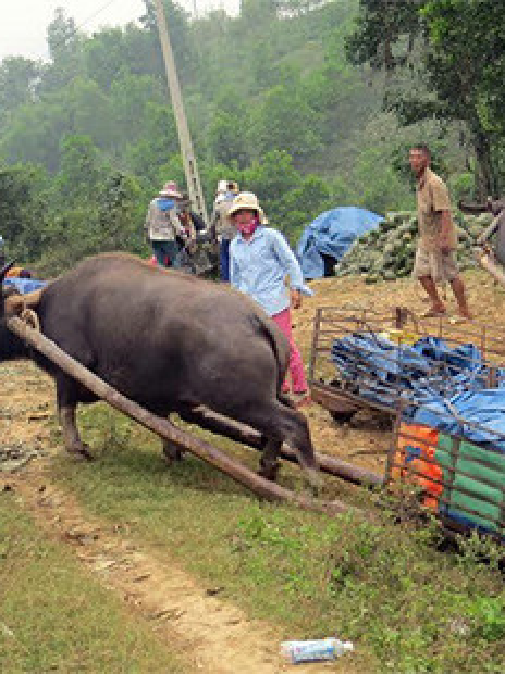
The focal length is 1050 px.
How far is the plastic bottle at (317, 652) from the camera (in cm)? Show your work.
Edges: (280, 653), (354, 647)
Physical span ≈ 32.2 cm
Apparent span = √((354 − 280)² + (653 − 647)²) = 74 px
Distance = focal length × physical span ÷ apparent span = 1050 × 32.2 ÷ 74 = 456.9 cm
